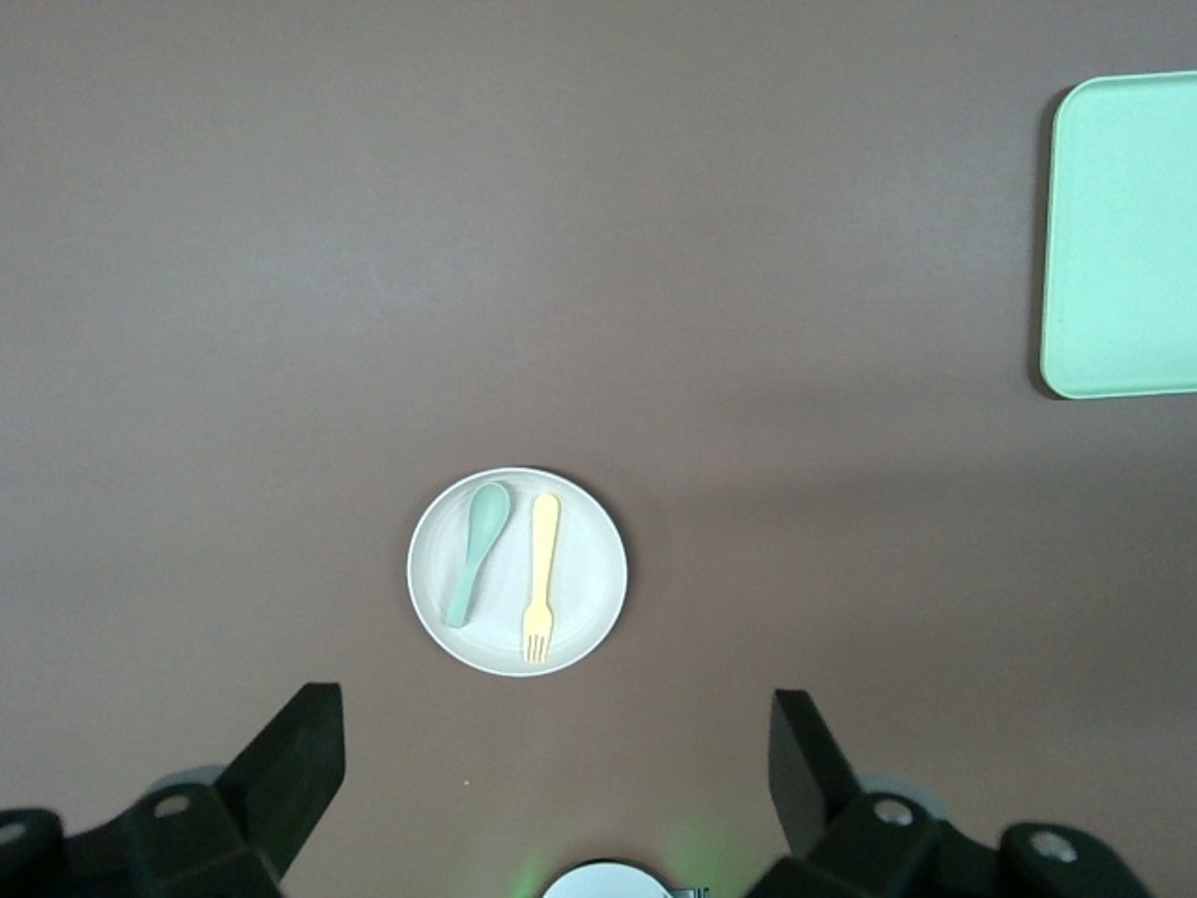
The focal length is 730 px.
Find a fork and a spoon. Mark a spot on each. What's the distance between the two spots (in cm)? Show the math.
Fork: at (547, 509), depth ≈ 66.0 cm
Spoon: at (492, 504), depth ≈ 65.2 cm
Gap across the image ≈ 4.8 cm
Depth gap = 66.0 - 65.2 = 0.8 cm
Total distance = √(gap across the image² + depth gap²) = √(4.8² + 0.8²) = 4.9 cm
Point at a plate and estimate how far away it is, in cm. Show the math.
Pixel: (588, 584)
Opposite edges: (408, 572), (625, 572)
Size in pixels = 625 - 408 = 217 px
Physical size ≈ 19.9 cm
Depth = focal length · physical size / size in pixels = 730 · 19.9 / 217 = 66.9 cm
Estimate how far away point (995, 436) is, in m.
0.660
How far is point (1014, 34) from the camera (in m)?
0.597
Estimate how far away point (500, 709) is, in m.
0.707
